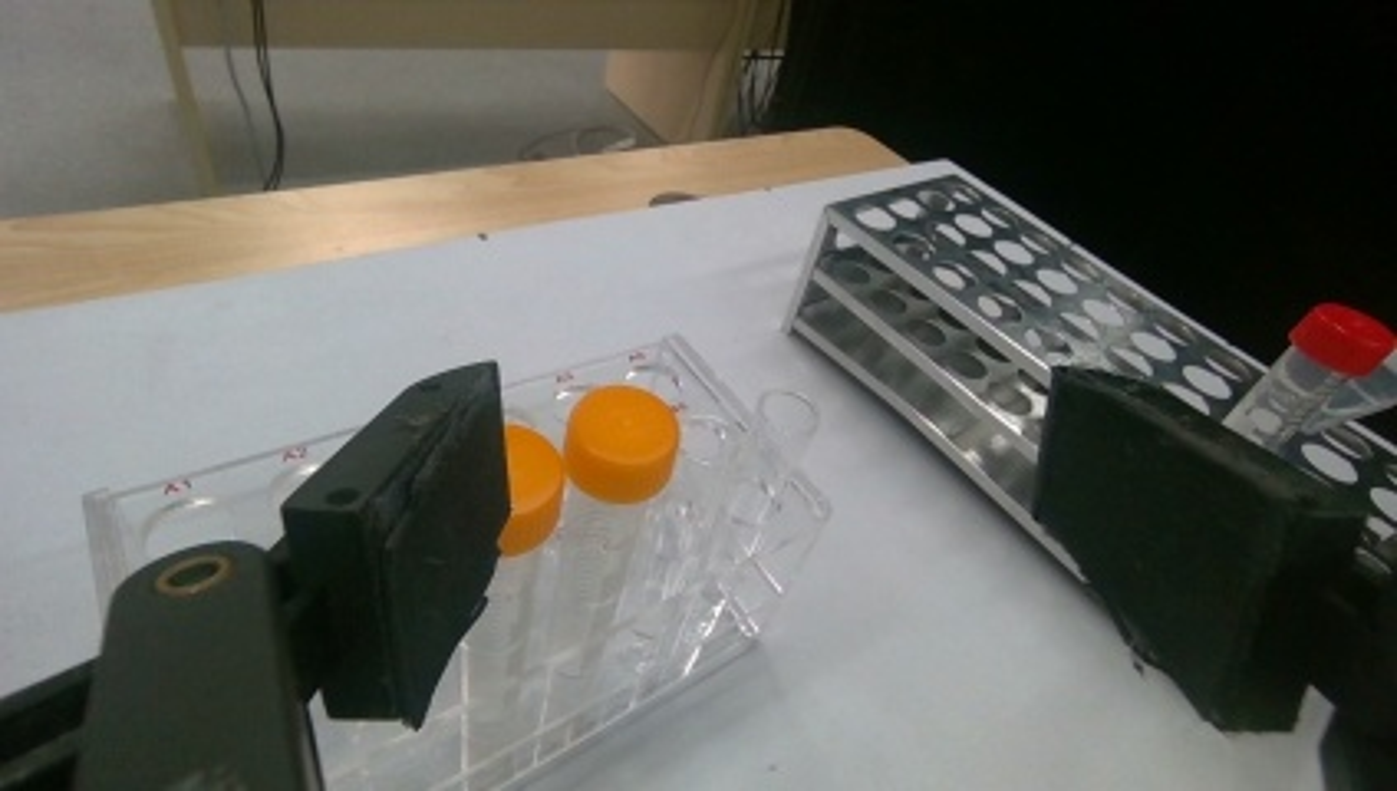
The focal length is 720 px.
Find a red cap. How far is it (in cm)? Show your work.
Location: (1342, 337)
Edges: (1328, 367), (1356, 311)
Apparent span = √((1356 - 1328)² + (367 - 311)²) = 63 px
Physical span ≈ 1.7 cm
Depth = focal length × physical span / apparent span = 720 × 1.7 / 63 = 19.4 cm
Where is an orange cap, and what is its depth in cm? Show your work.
Location: (624, 426)
Edges: (621, 387), (621, 502)
Apparent span = 502 - 387 = 115 px
Physical span ≈ 2.2 cm
Depth = focal length × physical span / apparent span = 720 × 2.2 / 115 = 13.8 cm
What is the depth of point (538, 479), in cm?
12.0
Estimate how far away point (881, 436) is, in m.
0.33
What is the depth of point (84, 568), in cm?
21.1
